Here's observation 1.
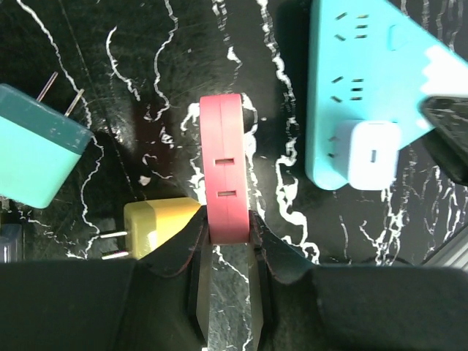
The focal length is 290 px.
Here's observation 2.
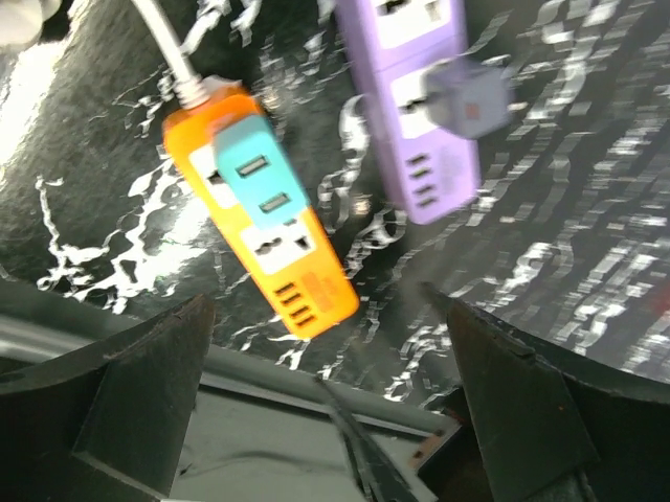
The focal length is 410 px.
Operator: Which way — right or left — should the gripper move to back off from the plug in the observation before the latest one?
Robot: Right
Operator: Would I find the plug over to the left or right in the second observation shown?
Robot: Right
